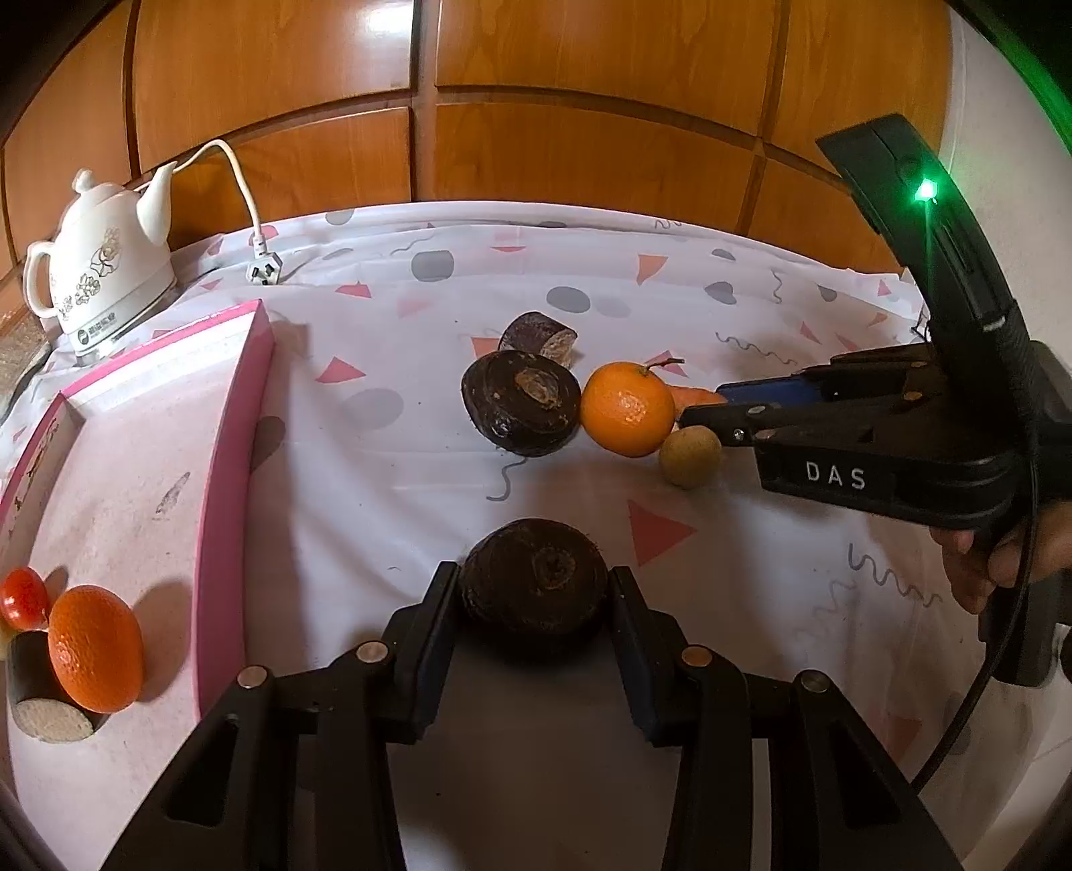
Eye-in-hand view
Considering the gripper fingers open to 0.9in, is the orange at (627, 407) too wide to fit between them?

Yes

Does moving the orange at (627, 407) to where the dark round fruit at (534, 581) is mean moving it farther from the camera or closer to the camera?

Closer

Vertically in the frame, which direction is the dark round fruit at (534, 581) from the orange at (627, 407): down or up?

Down

